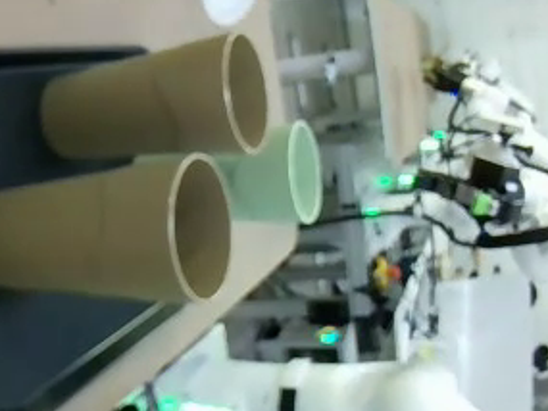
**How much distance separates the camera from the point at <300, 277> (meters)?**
2.987 m

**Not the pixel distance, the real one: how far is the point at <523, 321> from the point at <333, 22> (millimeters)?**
2178 mm

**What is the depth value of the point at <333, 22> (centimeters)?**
391.3 cm

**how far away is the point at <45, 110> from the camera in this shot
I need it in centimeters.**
50.0 cm

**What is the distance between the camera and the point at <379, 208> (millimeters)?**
2333 mm

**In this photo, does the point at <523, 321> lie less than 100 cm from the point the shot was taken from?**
No

